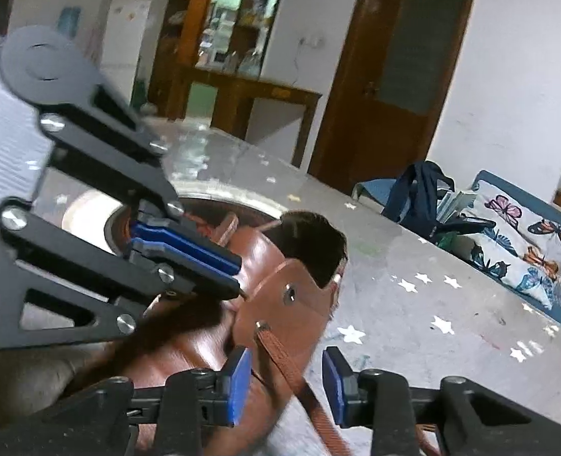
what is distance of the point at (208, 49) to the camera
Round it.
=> 462 centimeters
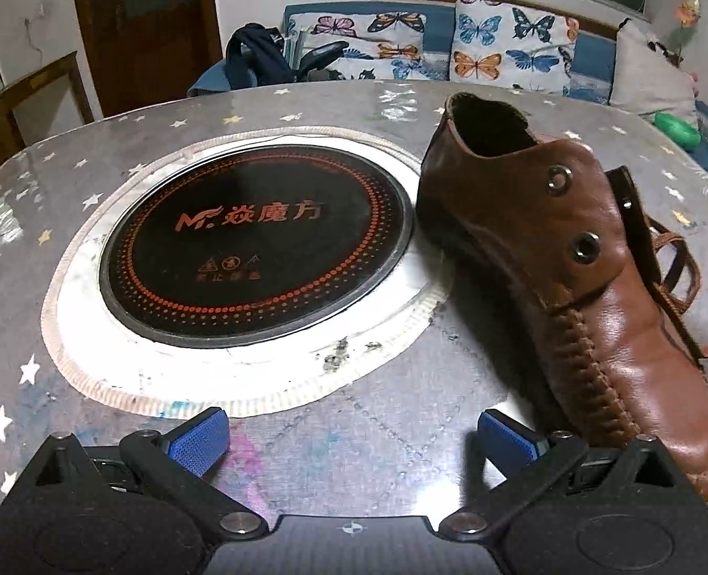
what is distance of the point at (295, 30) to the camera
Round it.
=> 149 centimeters
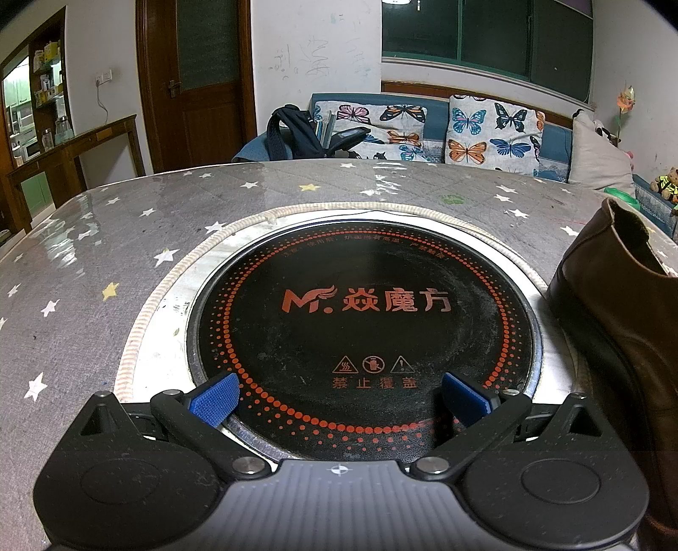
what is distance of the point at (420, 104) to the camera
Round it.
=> 145 centimeters
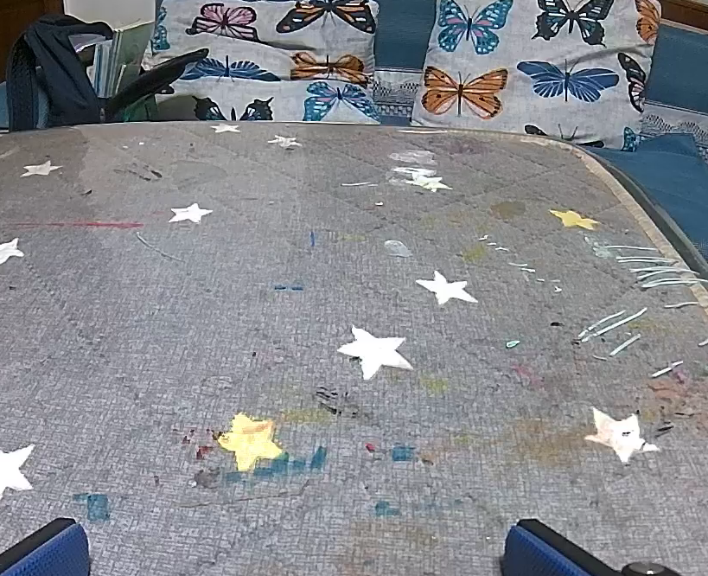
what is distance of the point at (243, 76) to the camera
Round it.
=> 152 centimeters
